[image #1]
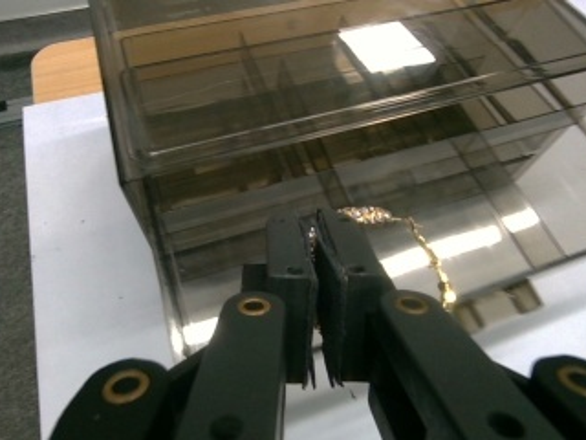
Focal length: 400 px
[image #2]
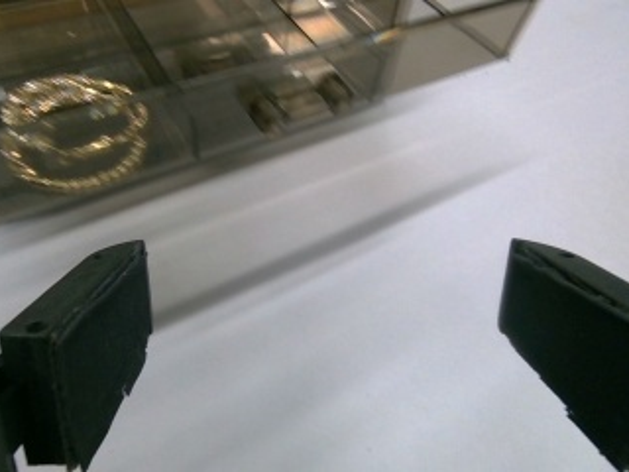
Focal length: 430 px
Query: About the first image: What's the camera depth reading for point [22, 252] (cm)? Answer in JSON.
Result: {"answer_cm": 87.6}
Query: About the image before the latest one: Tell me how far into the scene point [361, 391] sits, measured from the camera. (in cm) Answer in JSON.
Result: {"answer_cm": 20.8}
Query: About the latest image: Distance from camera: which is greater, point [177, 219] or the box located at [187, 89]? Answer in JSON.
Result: {"answer": "point [177, 219]"}
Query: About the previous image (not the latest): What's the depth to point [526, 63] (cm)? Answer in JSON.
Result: {"answer_cm": 18.9}
